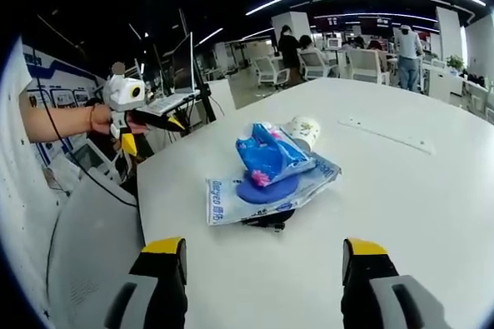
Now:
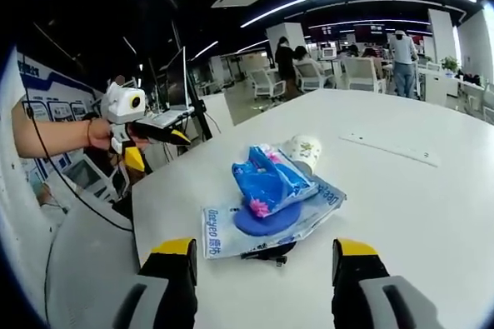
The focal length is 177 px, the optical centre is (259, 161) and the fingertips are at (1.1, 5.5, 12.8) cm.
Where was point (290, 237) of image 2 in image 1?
[288, 204]
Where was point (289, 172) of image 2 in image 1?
[289, 148]
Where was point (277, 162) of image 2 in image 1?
[279, 138]
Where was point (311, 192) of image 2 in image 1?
[308, 165]
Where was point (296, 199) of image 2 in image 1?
[295, 171]
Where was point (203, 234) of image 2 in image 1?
[207, 202]
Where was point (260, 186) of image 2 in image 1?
[262, 160]
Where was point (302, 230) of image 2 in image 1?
[300, 198]
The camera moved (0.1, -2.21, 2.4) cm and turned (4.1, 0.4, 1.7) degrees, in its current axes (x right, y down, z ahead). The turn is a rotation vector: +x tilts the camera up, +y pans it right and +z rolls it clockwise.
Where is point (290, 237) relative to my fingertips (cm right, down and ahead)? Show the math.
Match in image 1: (288, 204)
Lens distortion: too large to triangulate
Depth by eye ≈ 20.3 cm
Right of the camera ≈ 3.8 cm
Down from the camera ≈ 9.5 cm
From the fingertips = (right, down, depth) - fingertips = (3.8, 9.5, 20.3) - (1.1, 5.5, 12.8) = (2.7, 4.0, 7.5) cm
Would closing now pinch that exact spot? no
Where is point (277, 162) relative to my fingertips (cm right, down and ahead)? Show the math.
Match in image 1: (279, 138)
Lens distortion: small
With the camera's turn undone = (279, 138) rotated by (-4.1, -0.4, -1.7) degrees = (277, 150)
Disparity in y = 150 - 162 = -12 px
Pixels from centre = 150 - 161 = -11 px
Depth = (focal length · move down - pixels from centre · move ahead) / disparity = (177 · (-2.21) - (-11) · 2.4) / (-12) = (-391.17 - (-26.4)) / (-12) = -364.77 / (-12) = 30.4 cm
Right of the camera ≈ 3.1 cm
Down from the camera ≈ 0.0 cm
From the fingertips = (right, down, depth) - fingertips = (3.1, 0.0, 30.4) - (1.1, 5.5, 12.8) = (2.0, -5.5, 17.6) cm
Would closing now pinch that exact spot? no
